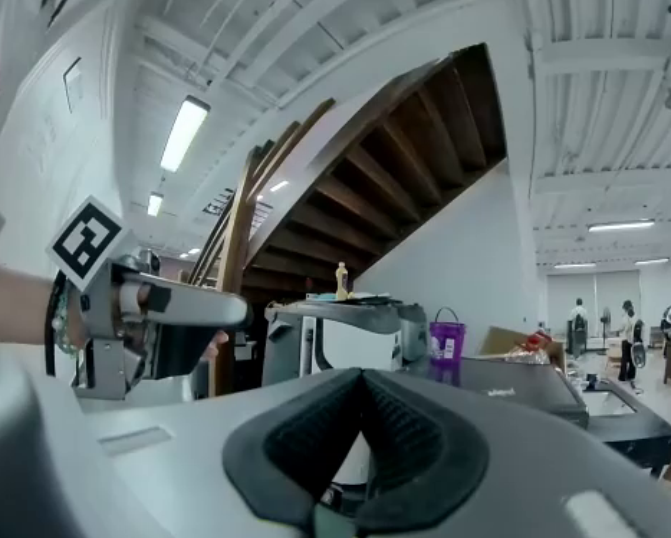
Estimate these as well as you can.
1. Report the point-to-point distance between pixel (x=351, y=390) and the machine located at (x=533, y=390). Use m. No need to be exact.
Best guess: 0.7 m.
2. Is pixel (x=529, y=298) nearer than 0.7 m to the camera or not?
no
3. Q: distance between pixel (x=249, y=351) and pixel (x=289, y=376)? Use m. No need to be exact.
approx 1.1 m
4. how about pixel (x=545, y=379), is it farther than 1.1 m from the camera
no
